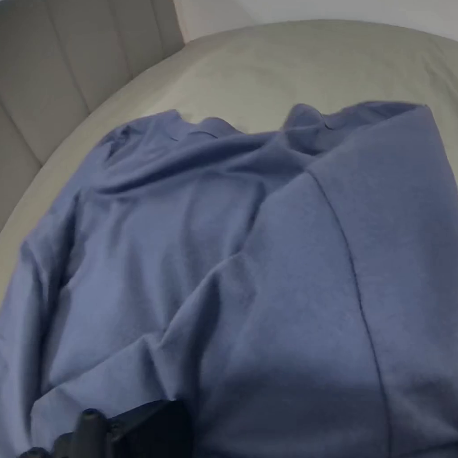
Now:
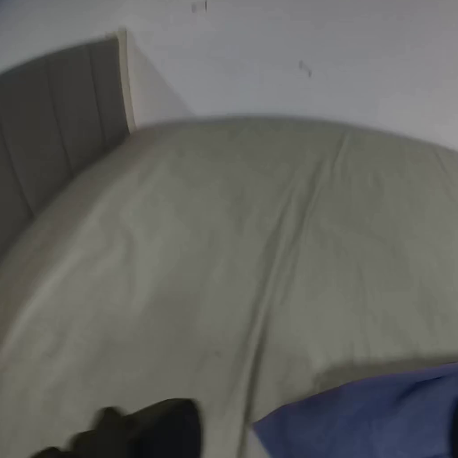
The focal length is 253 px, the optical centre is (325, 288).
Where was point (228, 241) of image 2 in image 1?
[393, 74]
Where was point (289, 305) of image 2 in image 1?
out of view
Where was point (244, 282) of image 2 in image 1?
[435, 100]
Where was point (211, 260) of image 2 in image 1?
[387, 82]
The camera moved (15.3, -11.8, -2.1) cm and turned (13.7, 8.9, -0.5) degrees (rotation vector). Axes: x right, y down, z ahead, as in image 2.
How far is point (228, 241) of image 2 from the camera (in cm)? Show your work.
In image 1: (393, 74)
Lens distortion: too large to triangulate
Depth by eye ≈ 28.0 cm
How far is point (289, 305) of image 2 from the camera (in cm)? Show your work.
In image 1: out of view, so can't triangulate
Depth by eye ≈ 23.7 cm
